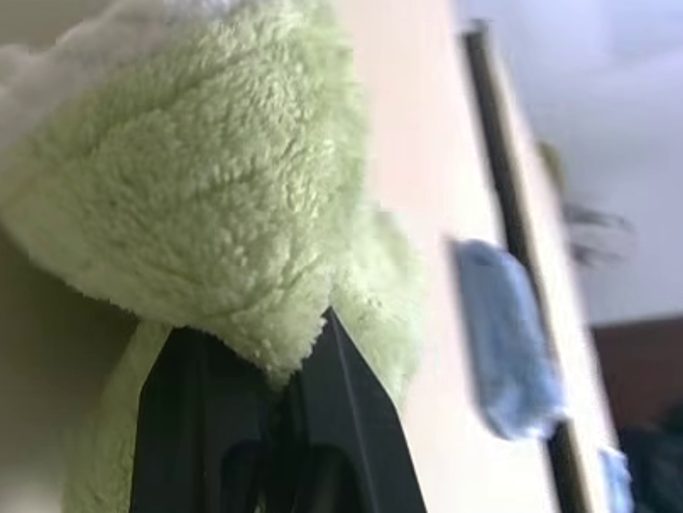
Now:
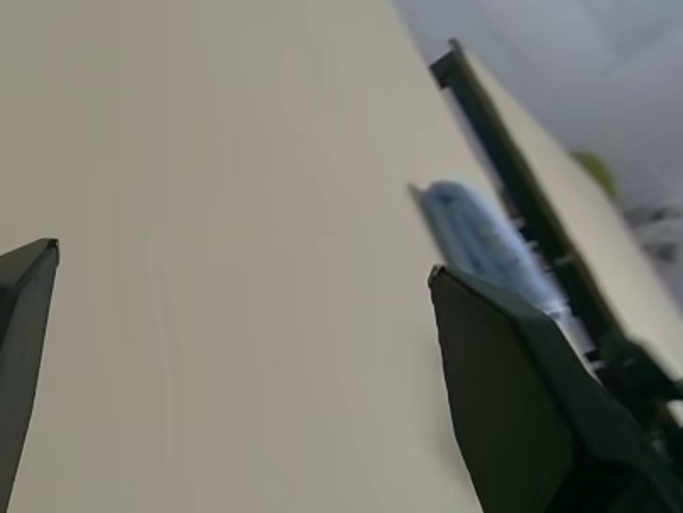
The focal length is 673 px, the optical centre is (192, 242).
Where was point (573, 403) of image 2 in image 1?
on the gripper
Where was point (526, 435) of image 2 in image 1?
on the gripper
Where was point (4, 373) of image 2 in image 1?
on the gripper
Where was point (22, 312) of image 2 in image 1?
on the gripper
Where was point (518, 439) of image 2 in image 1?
on the gripper
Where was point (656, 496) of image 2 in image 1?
on the gripper
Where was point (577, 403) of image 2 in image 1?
on the gripper
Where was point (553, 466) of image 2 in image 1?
on the gripper
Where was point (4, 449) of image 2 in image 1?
on the gripper
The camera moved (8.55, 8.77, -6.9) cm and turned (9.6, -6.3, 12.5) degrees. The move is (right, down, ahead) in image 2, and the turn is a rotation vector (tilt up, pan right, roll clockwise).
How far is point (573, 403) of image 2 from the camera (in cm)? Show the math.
In image 1: it moves with the camera, so can't triangulate
Depth by eye ≈ 8.6 cm
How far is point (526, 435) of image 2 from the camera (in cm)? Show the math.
In image 1: it moves with the camera, so can't triangulate
Depth by eye ≈ 9.3 cm
